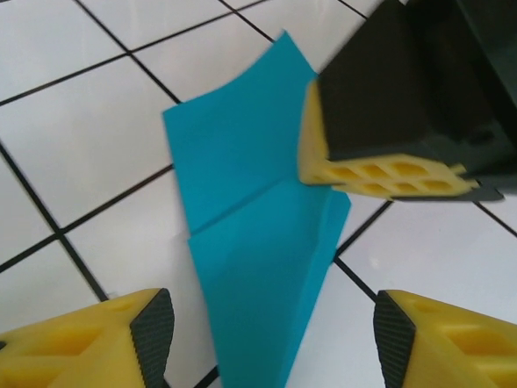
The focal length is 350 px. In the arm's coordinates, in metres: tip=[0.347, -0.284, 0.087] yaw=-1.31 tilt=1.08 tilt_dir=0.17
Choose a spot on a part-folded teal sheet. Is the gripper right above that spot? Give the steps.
Part-folded teal sheet: pixel (269, 264)
Where the gripper would land: (247, 349)
Error right in the picture ≈ 0.009 m
Error up in the picture ≈ 0.037 m
Picture right, in the arm's axes = (cos(yaw), sin(yaw)) = (cos(-1.31), sin(-1.31)) = (0.258, -0.966)
Picture up, in the arm's axes = (-sin(yaw), cos(yaw)) = (0.966, 0.258)
Move = error right · picture right + error up · picture up = 0.009 · (0.258, -0.966) + 0.037 · (0.966, 0.258) = (0.038, 0.001) m
Goal = tip + move = (0.347, -0.284) + (0.038, 0.001) = (0.385, -0.283) m
Distance to move = √(0.038² + 0.001²) = 0.038 m
Lined up (within 0.02 m)? 0.038 ≥ 0.02, so no
